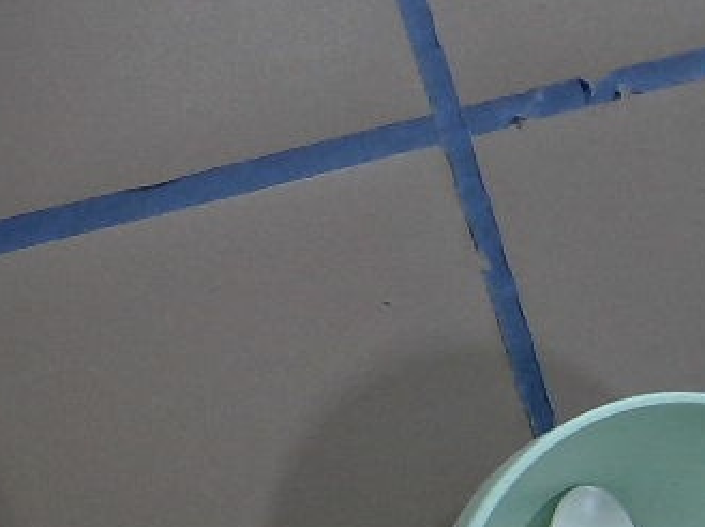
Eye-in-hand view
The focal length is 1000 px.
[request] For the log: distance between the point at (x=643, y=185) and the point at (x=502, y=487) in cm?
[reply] 13.3 centimetres
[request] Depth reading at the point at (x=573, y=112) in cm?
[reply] 33.6 centimetres
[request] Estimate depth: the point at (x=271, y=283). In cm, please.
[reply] 30.0 centimetres
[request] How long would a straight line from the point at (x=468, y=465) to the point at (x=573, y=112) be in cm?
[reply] 11.9 centimetres
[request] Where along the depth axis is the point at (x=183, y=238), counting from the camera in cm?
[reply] 29.5 centimetres
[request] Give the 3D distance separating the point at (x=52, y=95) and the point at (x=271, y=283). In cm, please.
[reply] 8.6 centimetres
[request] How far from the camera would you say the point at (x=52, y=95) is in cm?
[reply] 29.2 centimetres
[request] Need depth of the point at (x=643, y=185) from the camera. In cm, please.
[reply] 33.8 centimetres
